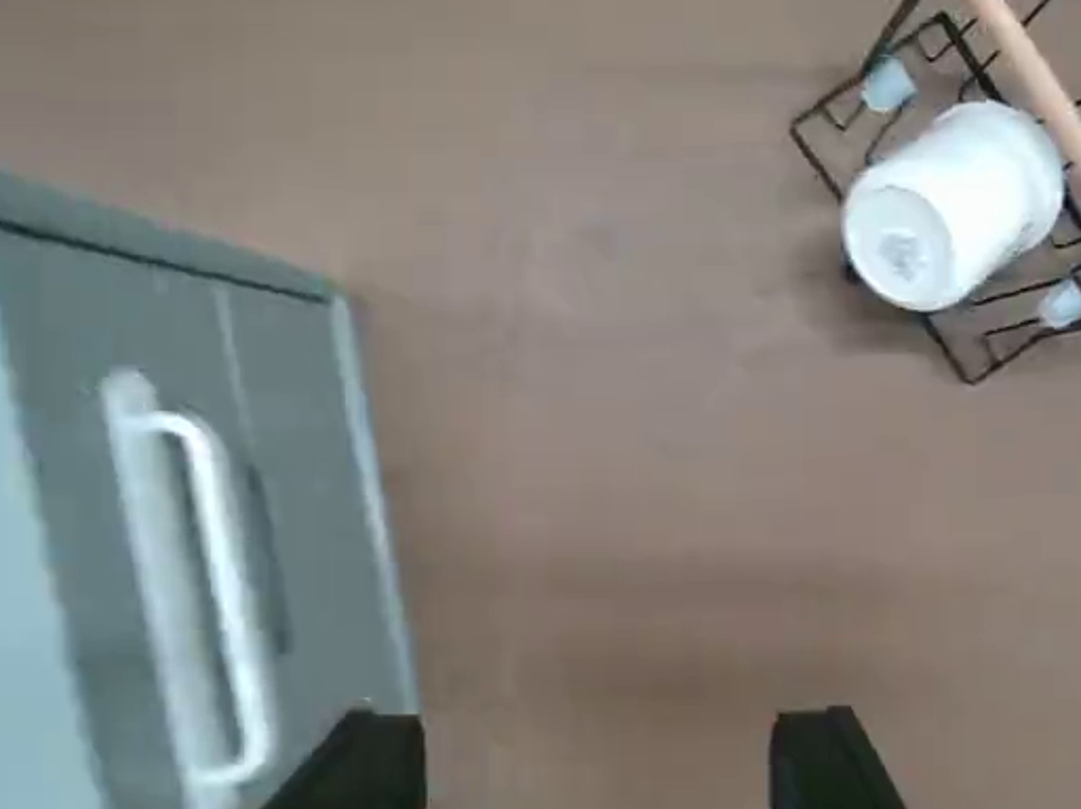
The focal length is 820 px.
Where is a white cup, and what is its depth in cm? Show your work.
Pixel: (970, 196)
Edge pixels: (908, 143), (998, 266)
Size in pixels = √((998 - 908)² + (266 - 143)²) = 152 px
Real size ≈ 8.2 cm
Depth = focal length · real size / size in pixels = 820 · 8.2 / 152 = 44.2 cm
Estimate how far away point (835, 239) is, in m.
0.59
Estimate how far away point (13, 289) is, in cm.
29.2
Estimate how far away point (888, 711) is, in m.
0.62
